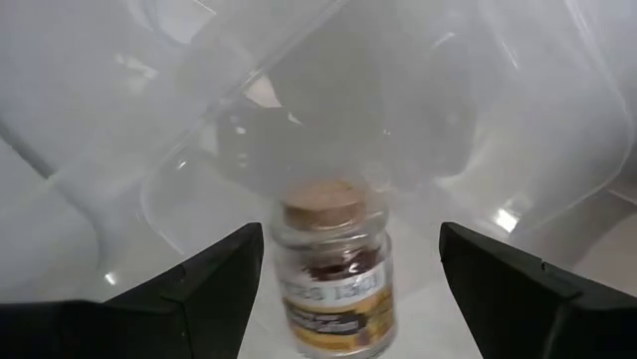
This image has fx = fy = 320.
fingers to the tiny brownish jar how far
0.7 in
